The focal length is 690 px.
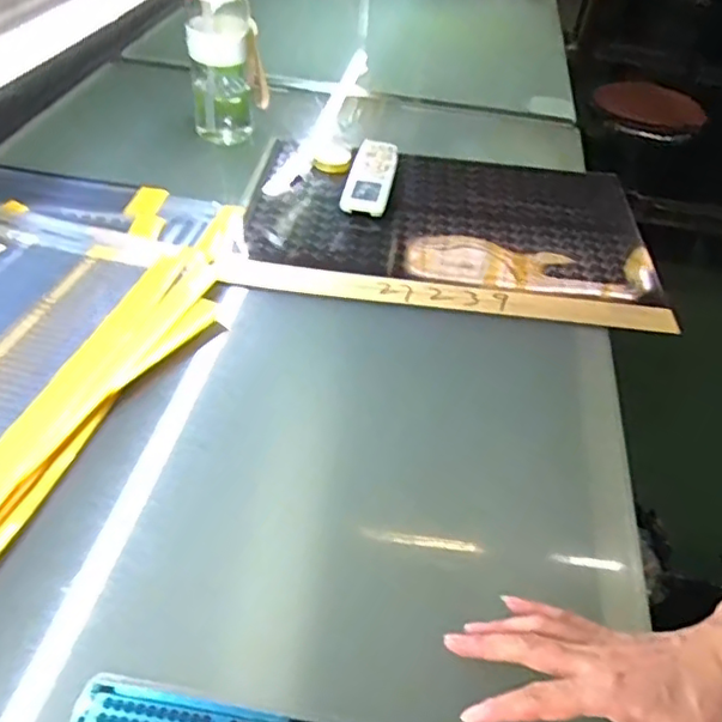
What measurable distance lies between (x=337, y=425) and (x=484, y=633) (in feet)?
0.838

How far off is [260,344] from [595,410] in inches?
12.60

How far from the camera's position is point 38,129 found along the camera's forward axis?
1.183m

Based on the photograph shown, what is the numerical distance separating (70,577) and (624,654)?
0.365 meters

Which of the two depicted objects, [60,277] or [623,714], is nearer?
[623,714]

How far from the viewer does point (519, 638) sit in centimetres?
42.5

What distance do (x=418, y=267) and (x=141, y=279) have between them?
0.307 meters

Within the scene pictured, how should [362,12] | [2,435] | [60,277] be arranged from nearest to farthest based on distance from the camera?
1. [2,435]
2. [60,277]
3. [362,12]

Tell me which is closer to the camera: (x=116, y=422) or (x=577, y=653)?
(x=577, y=653)

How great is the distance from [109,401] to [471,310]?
14.86 inches

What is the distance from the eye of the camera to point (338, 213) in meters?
0.868

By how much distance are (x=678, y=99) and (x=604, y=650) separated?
6.267 ft

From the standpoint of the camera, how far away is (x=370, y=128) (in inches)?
46.57

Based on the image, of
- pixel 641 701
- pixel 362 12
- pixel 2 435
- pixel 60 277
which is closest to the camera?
pixel 641 701

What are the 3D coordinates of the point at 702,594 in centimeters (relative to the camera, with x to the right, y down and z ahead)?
(57.6, 39.4, 115.6)

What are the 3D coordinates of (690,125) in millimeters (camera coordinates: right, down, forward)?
(906, -649, 1884)

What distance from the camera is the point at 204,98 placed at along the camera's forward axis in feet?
3.225

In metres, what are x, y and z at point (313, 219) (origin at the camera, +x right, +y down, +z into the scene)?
(-0.060, -0.177, 0.857)

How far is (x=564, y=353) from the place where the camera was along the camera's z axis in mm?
685

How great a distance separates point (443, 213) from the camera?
2.970 feet

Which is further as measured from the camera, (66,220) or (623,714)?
(66,220)

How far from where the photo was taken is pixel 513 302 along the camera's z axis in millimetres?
750

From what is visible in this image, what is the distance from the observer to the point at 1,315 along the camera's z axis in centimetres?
65.2
